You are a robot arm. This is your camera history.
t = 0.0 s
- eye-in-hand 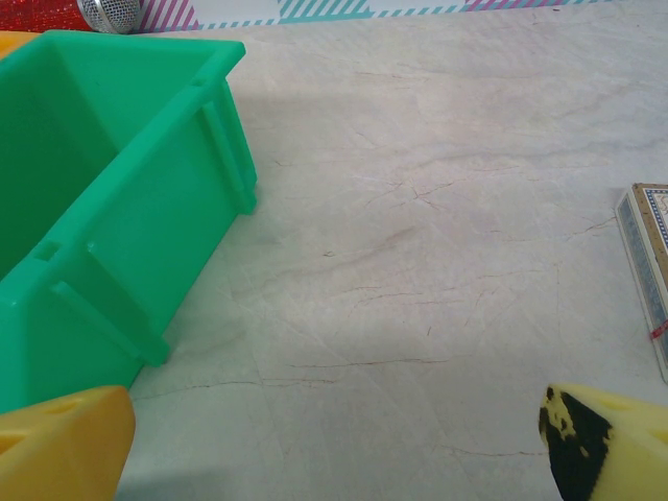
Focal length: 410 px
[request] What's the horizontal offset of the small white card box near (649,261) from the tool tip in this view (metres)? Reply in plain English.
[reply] 0.132 meters to the right, more or less.
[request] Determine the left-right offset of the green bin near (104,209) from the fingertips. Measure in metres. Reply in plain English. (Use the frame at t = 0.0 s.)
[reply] That's 0.072 meters to the left.
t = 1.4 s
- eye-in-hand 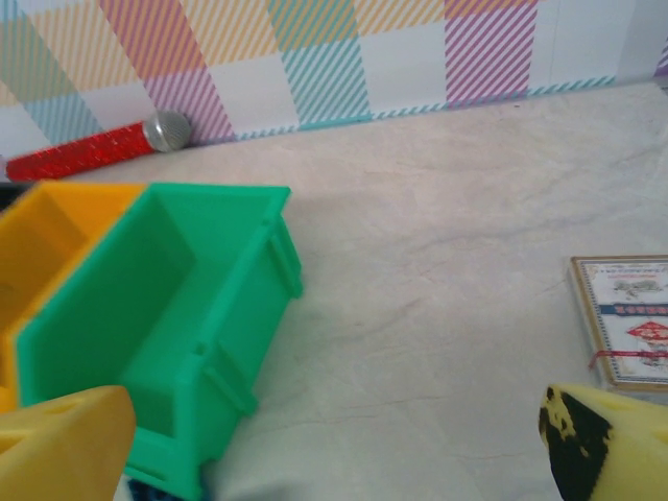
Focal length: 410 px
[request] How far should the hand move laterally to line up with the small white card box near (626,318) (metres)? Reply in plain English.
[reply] Estimate: 0.166 meters to the right.
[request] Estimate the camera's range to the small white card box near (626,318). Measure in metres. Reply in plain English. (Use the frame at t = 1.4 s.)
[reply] Around 0.229 meters.
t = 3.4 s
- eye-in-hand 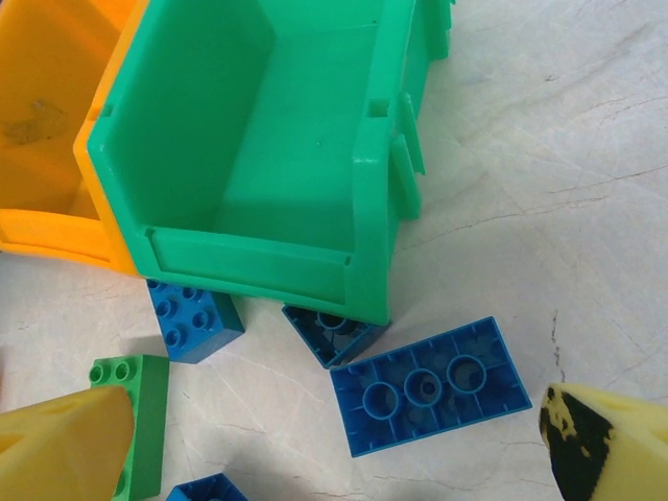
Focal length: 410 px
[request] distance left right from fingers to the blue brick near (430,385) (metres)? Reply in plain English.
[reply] Maybe 0.035 meters to the right.
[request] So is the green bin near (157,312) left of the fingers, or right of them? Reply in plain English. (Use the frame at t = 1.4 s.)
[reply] Left for the green bin near (157,312).
